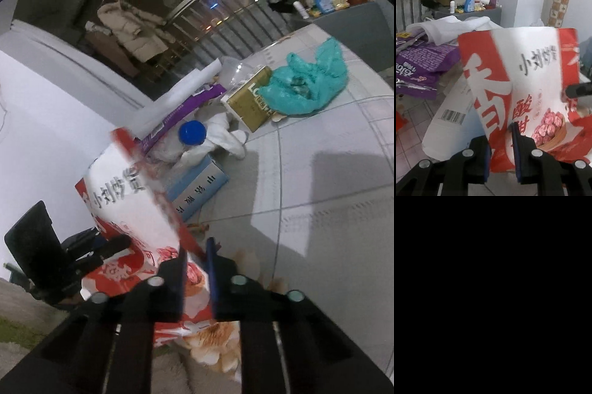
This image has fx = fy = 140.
Between the purple snack bag at 415,63 and the white cloth at 449,28, what's the distance?
A. 41mm B. 133mm C. 23mm D. 74mm
-> D.
From this vantage point, how far off is point 496,83?
A. 92mm B. 129mm C. 65mm
-> A.
Tell me the distance from the viewpoint to point 525,113.
A. 89mm B. 180mm C. 127mm
-> C.
I want to know how far point 515,20 is from point 525,113.
A. 2214mm B. 1488mm C. 3296mm
-> B.
Work out how far the purple snack bag at 415,63 is from the camera's viewpoint.
A. 141mm B. 286mm
-> A.
Work out how far the white cloth at 449,28 is from the camera's viewpoint.
A. 362mm B. 1507mm C. 739mm D. 178mm
-> D.
How far from the camera would you say point 515,20 is?
A. 647mm B. 1338mm
-> B.
What's the camera's distance to point 399,166?
A. 72mm B. 132mm
-> B.
